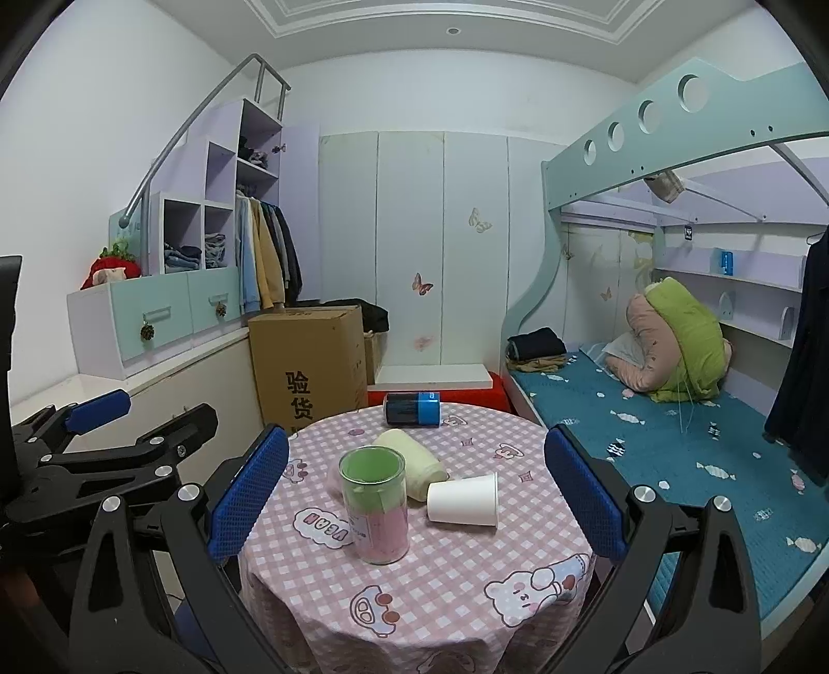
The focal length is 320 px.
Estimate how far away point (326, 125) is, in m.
1.65
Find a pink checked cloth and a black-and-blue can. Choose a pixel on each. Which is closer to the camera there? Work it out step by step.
Pink checked cloth: pixel (446, 586), depth ≈ 26.7 cm
Black-and-blue can: pixel (411, 408), depth ≈ 61.3 cm
Depths: 26.7 < 61.3
Closer to the camera: pink checked cloth
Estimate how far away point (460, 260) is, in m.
1.83
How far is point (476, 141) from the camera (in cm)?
165.4
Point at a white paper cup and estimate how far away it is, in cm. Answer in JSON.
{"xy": [462, 500], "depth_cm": 34.1}
